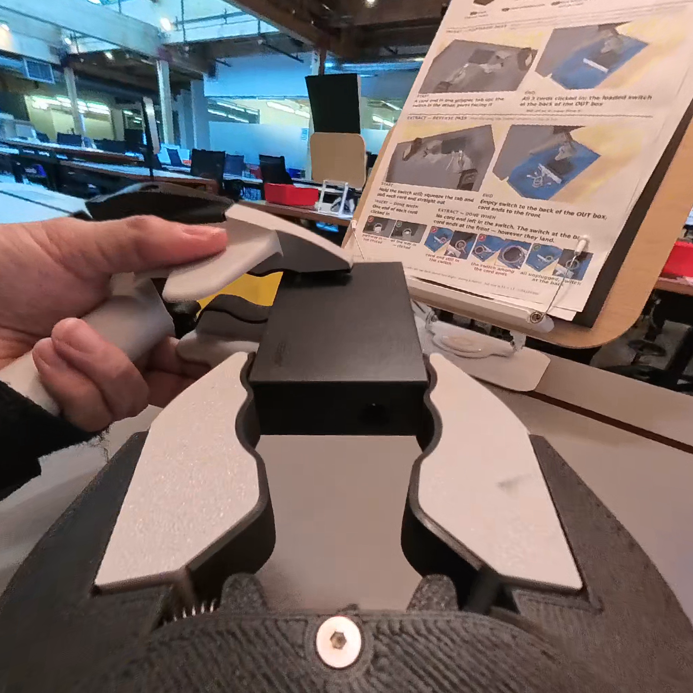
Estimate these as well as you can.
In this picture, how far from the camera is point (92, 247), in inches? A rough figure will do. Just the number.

6

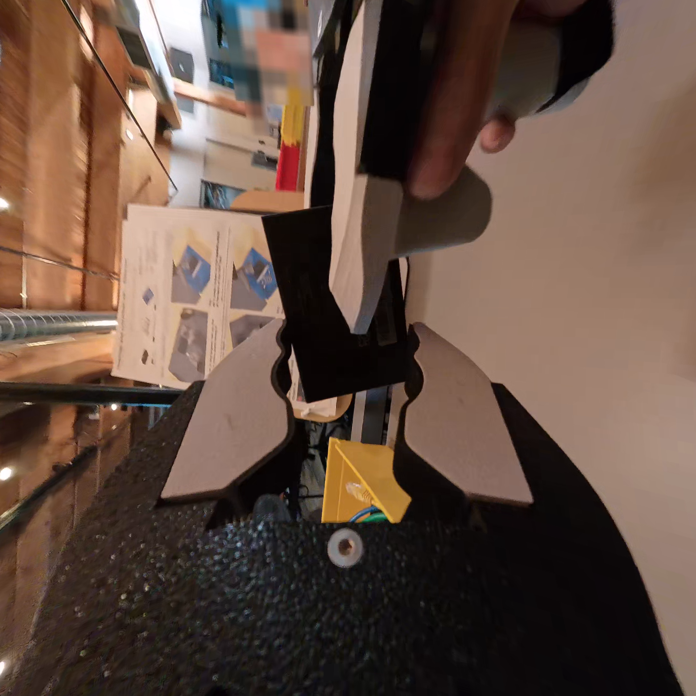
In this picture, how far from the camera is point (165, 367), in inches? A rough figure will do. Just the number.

20

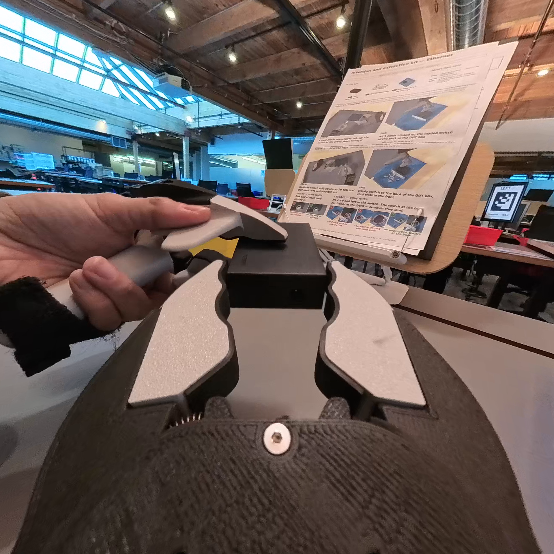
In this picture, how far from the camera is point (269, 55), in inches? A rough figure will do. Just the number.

178

